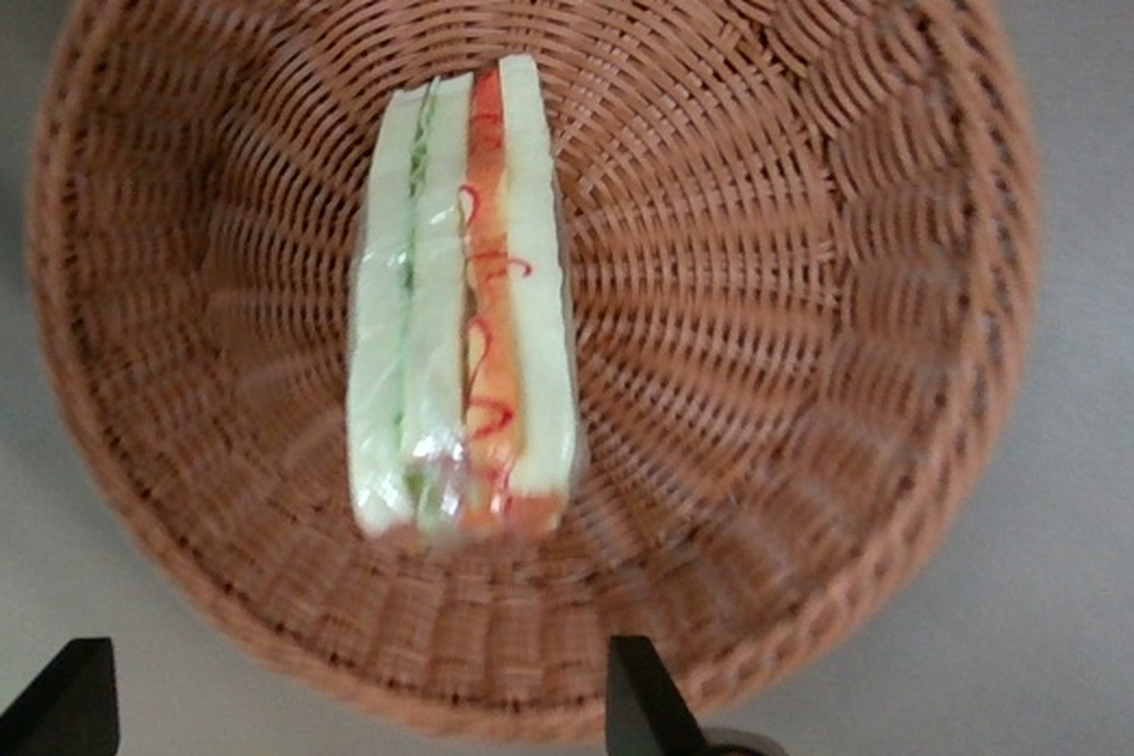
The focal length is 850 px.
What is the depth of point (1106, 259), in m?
0.241
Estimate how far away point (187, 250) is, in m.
0.301
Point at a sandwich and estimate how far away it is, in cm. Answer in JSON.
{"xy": [465, 305], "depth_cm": 18.8}
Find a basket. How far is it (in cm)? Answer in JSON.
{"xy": [798, 272], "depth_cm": 25.5}
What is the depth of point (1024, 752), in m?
0.274
